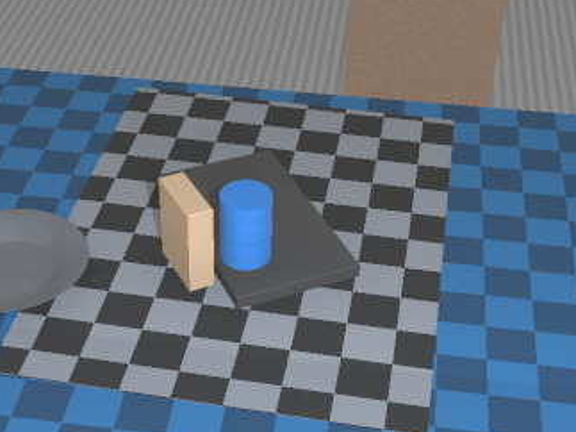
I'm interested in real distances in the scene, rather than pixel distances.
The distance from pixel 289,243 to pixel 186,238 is 0.11 m.
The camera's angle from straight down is 53 degrees.
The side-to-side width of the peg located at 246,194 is 0.04 m.
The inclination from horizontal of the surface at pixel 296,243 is 0 degrees.
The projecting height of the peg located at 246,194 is 0.06 m.
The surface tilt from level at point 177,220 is 89 degrees.
